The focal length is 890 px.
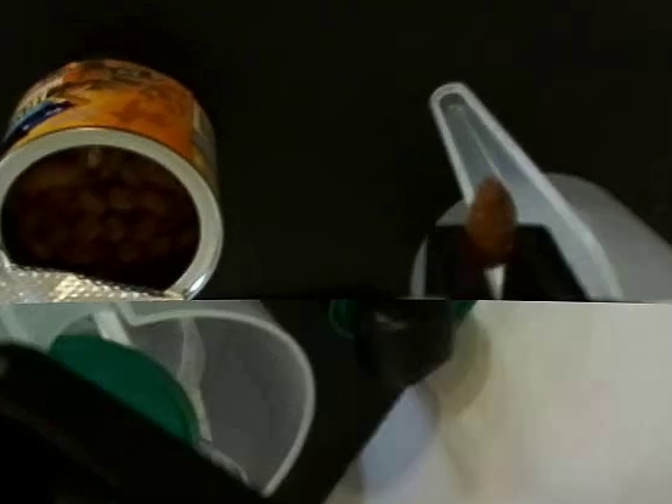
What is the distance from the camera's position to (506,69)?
1.236 feet

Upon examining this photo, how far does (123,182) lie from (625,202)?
0.778 feet

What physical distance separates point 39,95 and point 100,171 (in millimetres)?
37

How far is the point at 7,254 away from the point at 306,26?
0.144 metres

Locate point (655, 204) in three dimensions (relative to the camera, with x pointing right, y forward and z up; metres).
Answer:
(0.154, 0.432, 0.023)

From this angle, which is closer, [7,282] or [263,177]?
[7,282]

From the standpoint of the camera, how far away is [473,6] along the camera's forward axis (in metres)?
0.357

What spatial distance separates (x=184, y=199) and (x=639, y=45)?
0.204 meters

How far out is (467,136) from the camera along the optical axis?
326mm

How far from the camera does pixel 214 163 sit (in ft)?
1.154

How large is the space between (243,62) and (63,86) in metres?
0.072

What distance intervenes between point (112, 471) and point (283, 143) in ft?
0.968

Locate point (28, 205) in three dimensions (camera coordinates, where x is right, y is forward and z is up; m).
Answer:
(-0.114, 0.327, 0.017)

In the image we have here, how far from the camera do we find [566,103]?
391 mm

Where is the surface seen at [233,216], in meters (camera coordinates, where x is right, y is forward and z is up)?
(-0.046, 0.401, 0.016)

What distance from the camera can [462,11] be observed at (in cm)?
35.8

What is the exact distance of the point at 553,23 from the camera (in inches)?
14.47

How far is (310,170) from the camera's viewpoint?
392 millimetres

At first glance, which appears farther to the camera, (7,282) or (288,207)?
(288,207)

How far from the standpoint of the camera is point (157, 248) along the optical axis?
359 millimetres
